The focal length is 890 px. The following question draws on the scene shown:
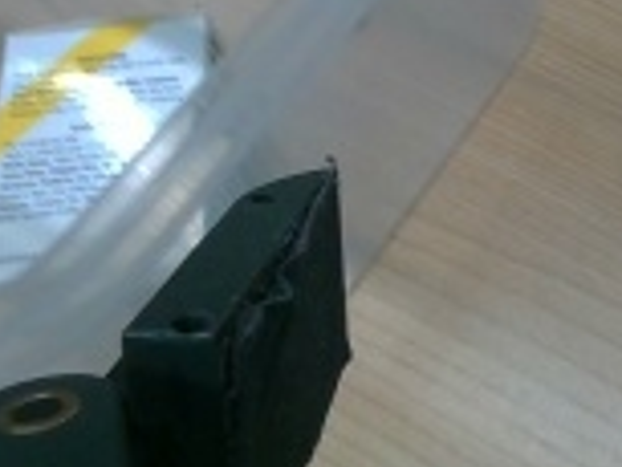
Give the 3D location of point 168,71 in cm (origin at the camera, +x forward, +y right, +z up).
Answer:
(19.9, -2.9, 3.5)

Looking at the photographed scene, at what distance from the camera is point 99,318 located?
13.1 centimetres

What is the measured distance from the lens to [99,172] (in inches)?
7.53

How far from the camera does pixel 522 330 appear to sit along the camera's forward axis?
209mm

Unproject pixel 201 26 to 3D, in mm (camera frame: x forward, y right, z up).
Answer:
(203, -23, 46)

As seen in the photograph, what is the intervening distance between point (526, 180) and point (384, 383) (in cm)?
6.3

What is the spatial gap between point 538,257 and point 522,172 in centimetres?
2.5

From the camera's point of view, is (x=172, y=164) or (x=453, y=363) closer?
(x=172, y=164)

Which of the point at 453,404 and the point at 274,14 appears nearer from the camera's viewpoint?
the point at 274,14

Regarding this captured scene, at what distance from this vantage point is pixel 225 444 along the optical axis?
7.4 centimetres

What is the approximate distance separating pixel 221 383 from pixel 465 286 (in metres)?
0.151

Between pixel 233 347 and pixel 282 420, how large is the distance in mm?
12

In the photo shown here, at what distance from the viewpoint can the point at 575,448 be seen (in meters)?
0.195

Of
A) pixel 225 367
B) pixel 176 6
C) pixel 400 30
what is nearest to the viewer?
pixel 225 367

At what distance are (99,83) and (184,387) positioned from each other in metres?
0.140

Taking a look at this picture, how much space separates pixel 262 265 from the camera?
0.271 ft

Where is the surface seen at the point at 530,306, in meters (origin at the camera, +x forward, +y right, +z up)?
(0.211, 0.053, -0.018)

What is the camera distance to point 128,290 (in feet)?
0.433

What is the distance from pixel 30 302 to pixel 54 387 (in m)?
0.051

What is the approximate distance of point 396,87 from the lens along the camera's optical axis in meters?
0.206

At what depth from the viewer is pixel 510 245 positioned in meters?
0.219

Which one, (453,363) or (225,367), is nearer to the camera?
(225,367)

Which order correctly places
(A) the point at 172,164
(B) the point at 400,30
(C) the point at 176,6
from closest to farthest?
(A) the point at 172,164
(B) the point at 400,30
(C) the point at 176,6
